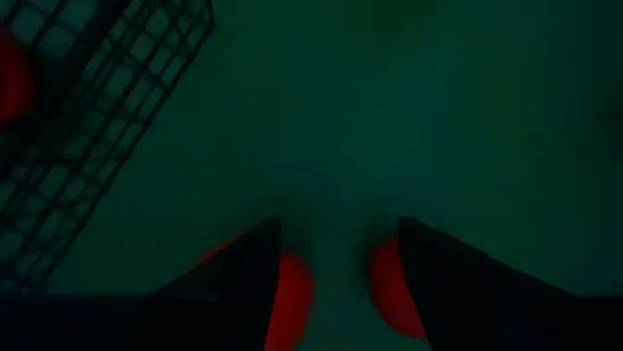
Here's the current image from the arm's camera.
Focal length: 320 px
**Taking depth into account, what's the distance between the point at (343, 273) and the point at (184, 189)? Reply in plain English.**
They're about 5.1 inches apart.

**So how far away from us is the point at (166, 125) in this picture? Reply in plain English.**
About 9.0 inches from the camera.

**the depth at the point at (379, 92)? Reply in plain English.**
9.3 inches or so.

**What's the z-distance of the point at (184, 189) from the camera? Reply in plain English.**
Its depth is about 8.9 inches.

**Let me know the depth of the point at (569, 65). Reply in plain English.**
It's roughly 9.6 inches from the lens.

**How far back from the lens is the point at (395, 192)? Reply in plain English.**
It's about 9.1 inches away.

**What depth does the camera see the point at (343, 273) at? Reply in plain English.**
8.9 inches from the camera.

